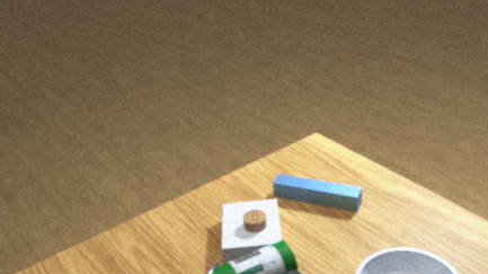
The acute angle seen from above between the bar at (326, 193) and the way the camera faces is 62 deg.
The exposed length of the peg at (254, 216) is 14 millimeters.
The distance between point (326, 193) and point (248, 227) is 128 millimeters.
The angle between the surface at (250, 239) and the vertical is 89 deg.
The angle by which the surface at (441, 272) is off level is 69 deg.
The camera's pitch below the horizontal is 29 deg.
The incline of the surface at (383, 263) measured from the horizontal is 68 deg.
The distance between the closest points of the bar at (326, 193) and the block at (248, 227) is 35 millimeters.
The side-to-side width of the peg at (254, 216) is 30 millimeters.
